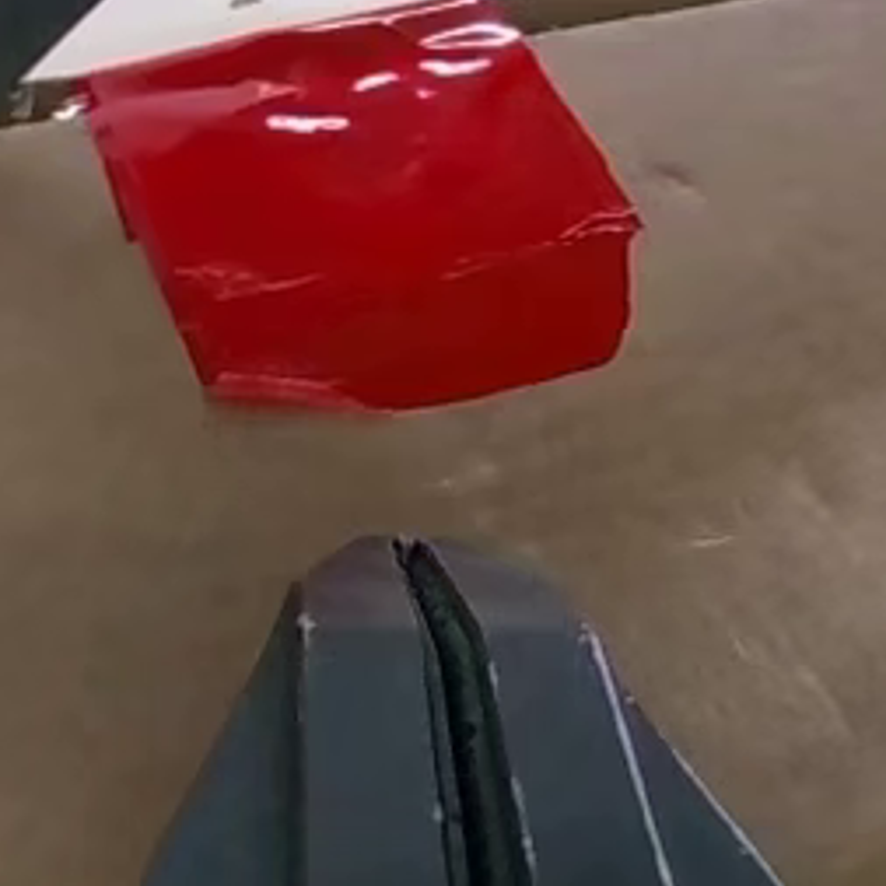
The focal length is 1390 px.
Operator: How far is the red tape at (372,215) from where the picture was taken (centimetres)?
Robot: Somewhere near 12.9 cm.
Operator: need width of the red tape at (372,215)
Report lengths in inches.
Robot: 1.8 in, roughly.
